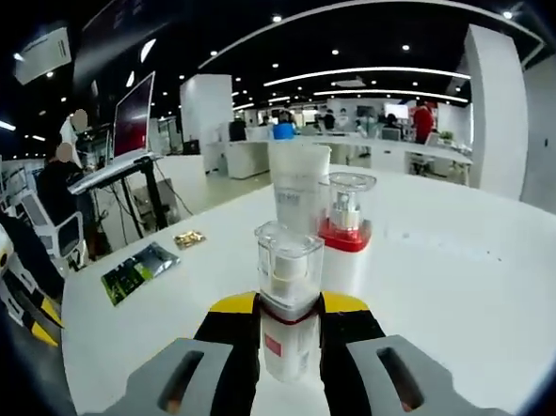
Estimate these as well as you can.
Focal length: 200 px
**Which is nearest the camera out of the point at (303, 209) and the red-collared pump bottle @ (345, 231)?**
red-collared pump bottle @ (345, 231)

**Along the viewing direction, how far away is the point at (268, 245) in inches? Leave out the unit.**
3.8

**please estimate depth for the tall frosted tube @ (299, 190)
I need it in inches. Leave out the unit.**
6.3

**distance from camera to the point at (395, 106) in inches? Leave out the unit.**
145.4

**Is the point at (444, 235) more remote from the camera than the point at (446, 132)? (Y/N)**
N.

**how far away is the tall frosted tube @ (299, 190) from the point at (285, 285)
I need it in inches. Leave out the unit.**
3.4

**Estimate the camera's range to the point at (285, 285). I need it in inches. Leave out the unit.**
3.6

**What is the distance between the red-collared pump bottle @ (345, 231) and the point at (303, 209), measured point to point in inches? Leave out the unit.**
1.6

